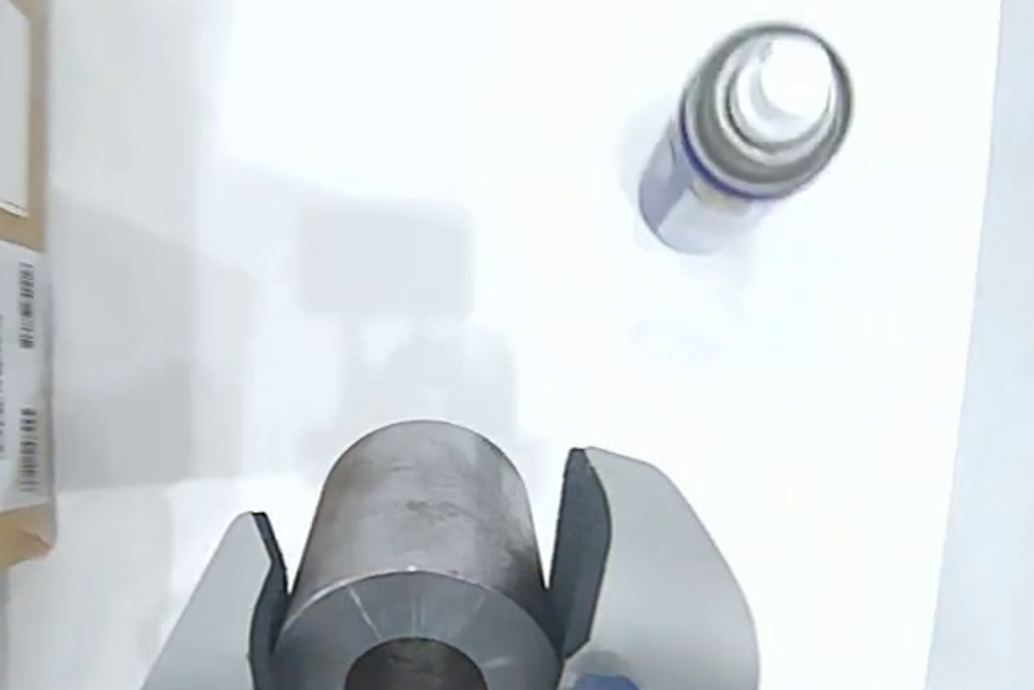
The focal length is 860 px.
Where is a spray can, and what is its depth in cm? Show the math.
Position in the image: (761, 121)
Endpoints: (680, 101), (809, 182)
Span in the image = √((809 - 680)² + (182 - 101)²) = 152 px
Actual span ≈ 4.0 cm
Distance from the camera = focal length × actual span / span in the image = 860 × 4.0 / 152 = 22.6 cm
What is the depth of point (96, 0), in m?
0.325
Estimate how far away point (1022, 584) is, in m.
0.902
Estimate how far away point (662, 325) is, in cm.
32.0
